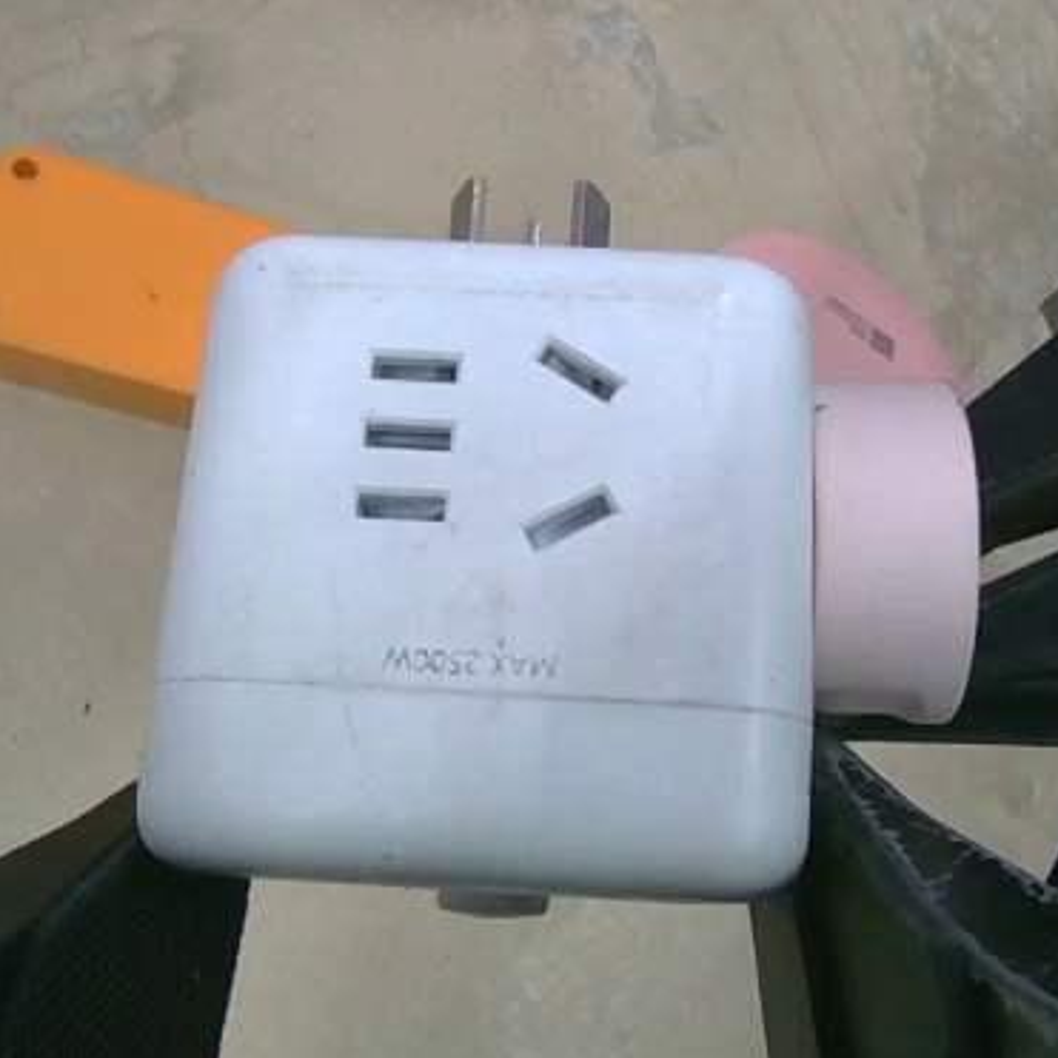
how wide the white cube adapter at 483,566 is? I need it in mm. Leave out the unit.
55
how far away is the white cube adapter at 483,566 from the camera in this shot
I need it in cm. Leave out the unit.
10.4
